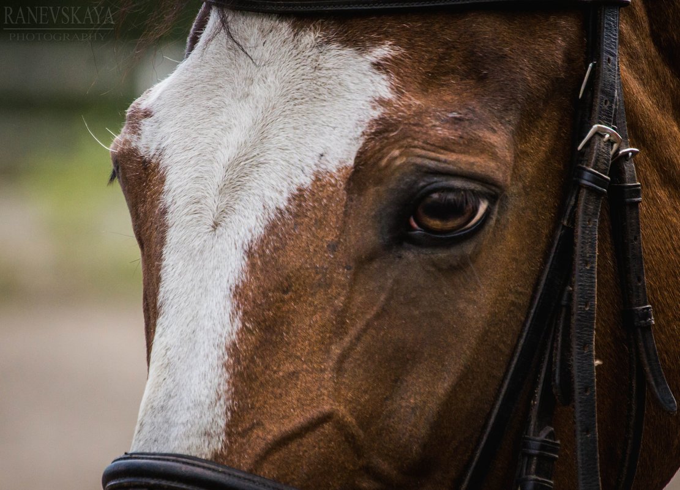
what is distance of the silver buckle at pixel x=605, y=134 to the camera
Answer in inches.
22.1 in.
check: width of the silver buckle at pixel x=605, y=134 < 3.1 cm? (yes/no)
Yes.
